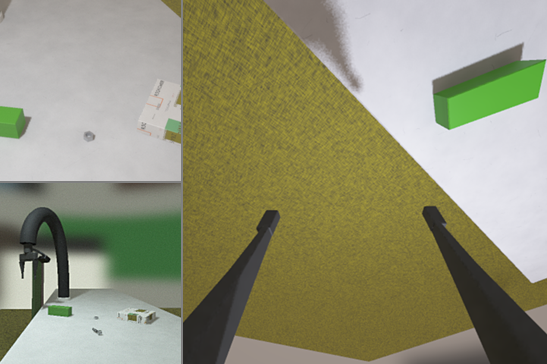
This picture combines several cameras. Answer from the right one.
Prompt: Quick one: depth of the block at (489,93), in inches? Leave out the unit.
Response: 8.1

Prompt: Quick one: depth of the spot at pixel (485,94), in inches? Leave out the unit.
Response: 8.0

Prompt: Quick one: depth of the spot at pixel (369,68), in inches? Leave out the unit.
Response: 8.1

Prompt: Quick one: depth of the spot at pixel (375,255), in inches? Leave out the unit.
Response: 75.7

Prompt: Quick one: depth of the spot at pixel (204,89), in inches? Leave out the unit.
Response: 35.1

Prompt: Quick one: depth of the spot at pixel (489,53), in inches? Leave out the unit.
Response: 8.5

